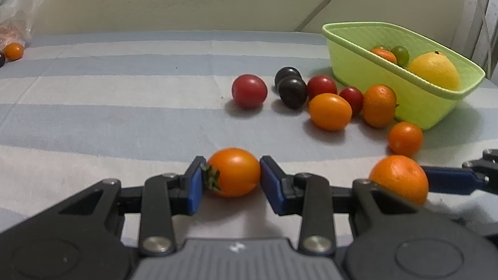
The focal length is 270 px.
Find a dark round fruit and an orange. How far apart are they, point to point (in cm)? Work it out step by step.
Dark round fruit: at (292, 88), depth ~ 23.2 cm
Orange: at (399, 174), depth ~ 13.6 cm
Difference in the image plane ~ 7.2 cm
Depth difference = 23.2 - 13.6 = 9.6 cm
Straight-line distance = sqrt(difference in the image plane**2 + depth difference**2) = sqrt(7.2**2 + 9.6**2) = 12.0 cm
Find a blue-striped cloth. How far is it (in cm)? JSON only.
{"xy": [89, 108], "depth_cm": 22.3}
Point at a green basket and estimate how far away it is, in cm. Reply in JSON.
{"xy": [423, 103], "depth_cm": 19.2}
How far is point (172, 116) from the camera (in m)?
0.222
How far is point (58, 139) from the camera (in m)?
0.186
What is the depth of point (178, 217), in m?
0.142
